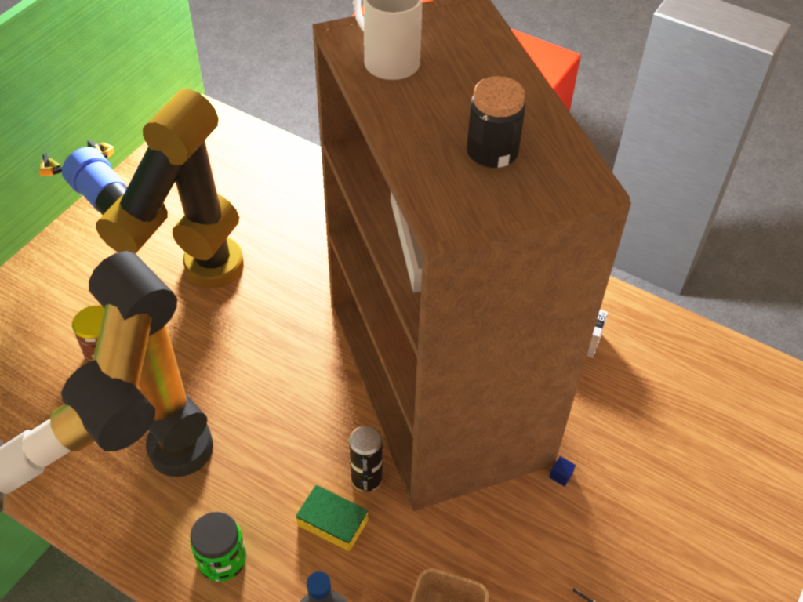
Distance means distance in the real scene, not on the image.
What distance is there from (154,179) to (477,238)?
2.506ft

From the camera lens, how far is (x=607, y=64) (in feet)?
12.46

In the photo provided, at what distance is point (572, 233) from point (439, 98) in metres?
0.27

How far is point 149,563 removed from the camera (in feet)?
4.99

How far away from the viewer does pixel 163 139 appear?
159.1 cm

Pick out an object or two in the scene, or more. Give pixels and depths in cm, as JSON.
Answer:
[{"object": "cube", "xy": [562, 471], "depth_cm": 160.1}, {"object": "can", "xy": [366, 458], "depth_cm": 151.0}]

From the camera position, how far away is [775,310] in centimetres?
303.7

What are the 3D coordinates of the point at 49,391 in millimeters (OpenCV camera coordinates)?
(-634, 163, 1718)

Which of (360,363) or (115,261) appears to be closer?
(115,261)

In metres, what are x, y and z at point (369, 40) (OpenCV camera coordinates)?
(-0.041, -0.339, 1.242)

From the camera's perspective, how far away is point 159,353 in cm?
138.8

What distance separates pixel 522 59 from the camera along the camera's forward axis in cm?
130.6

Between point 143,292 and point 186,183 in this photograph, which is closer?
point 143,292

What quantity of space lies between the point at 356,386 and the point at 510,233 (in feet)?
2.31

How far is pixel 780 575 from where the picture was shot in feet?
5.01

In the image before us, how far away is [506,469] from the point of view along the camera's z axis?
158.8 centimetres

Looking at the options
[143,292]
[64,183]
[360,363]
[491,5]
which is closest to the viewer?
[143,292]

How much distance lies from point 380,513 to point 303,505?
5.15 inches
